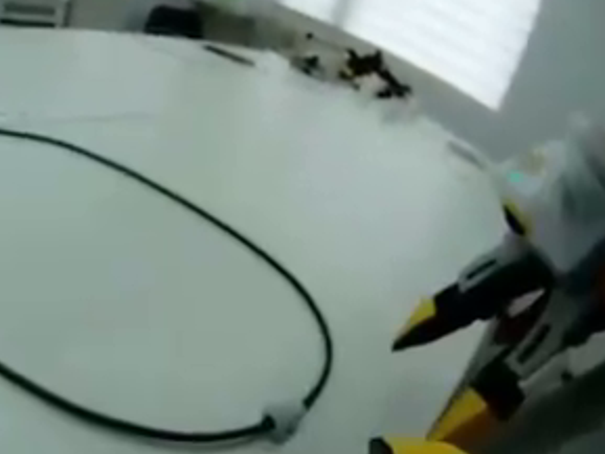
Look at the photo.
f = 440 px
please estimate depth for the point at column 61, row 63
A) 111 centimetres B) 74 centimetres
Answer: B
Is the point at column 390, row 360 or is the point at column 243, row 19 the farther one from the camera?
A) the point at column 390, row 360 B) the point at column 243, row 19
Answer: B
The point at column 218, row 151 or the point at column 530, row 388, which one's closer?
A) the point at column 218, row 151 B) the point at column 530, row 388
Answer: B
